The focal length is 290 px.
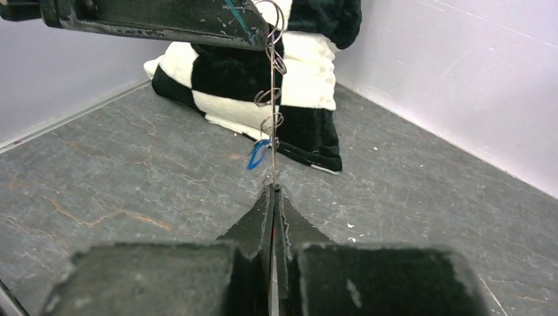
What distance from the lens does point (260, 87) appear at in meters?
0.474

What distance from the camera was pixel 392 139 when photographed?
61.7 cm

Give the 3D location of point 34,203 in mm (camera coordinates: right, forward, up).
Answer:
(-342, 396, -63)

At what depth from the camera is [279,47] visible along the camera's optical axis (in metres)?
0.457

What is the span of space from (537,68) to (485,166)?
20.6 centimetres

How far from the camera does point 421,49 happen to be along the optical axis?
0.607 m

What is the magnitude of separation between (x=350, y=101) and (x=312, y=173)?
0.862 ft

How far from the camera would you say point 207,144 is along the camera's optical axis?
0.519m

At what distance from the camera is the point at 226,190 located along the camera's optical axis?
46.2 cm

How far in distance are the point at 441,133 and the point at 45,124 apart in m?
0.809

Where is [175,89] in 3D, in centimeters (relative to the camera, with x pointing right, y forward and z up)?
(-18.9, 52.5, 12.8)

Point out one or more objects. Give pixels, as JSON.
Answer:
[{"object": "keyring", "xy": [266, 101]}, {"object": "blue key", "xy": [258, 153]}]

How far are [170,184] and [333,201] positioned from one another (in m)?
0.270

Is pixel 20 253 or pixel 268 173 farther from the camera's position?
pixel 268 173

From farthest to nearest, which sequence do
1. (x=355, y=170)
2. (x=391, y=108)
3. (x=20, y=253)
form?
(x=391, y=108), (x=355, y=170), (x=20, y=253)

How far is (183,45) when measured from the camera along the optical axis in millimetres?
483

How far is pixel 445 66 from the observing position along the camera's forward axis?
1.959ft

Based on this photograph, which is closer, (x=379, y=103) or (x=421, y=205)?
(x=421, y=205)
